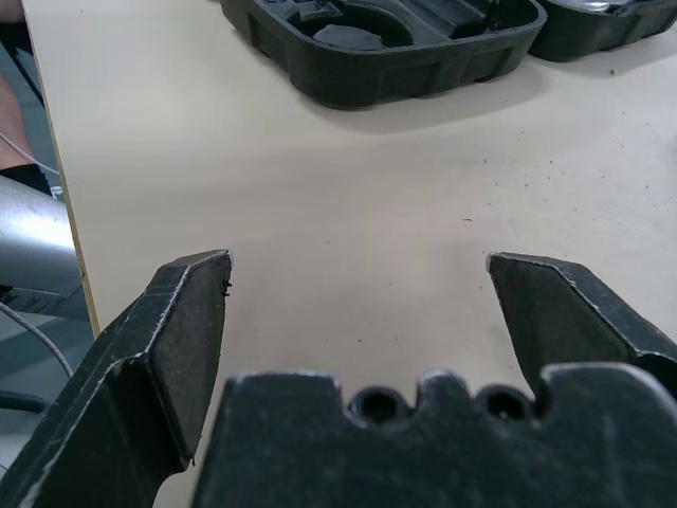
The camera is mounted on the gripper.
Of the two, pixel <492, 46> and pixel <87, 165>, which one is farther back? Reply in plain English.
My answer is pixel <492, 46>.

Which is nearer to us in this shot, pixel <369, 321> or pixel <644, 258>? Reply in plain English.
Closer: pixel <369, 321>

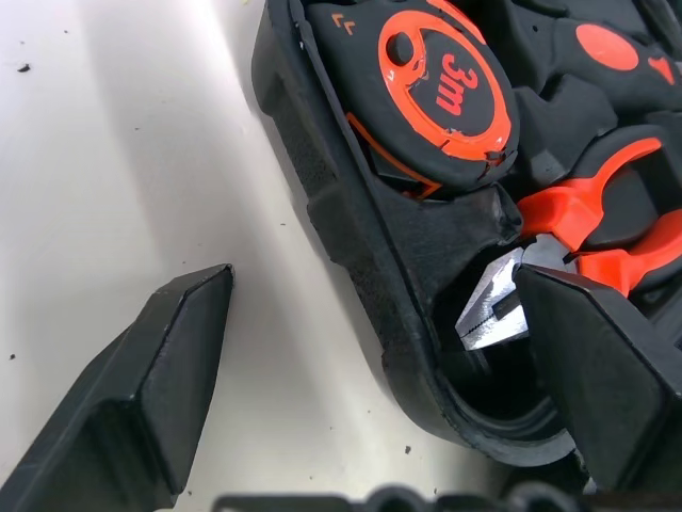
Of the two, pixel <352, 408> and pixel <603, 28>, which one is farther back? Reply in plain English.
My answer is pixel <603, 28>.

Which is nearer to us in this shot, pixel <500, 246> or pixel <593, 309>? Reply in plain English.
Closer: pixel <593, 309>

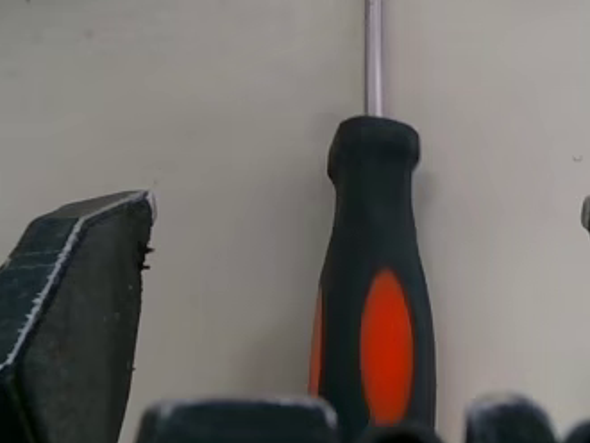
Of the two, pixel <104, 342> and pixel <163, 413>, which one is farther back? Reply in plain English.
My answer is pixel <104, 342>.

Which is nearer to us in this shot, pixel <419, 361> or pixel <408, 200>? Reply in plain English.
Closer: pixel <419, 361>

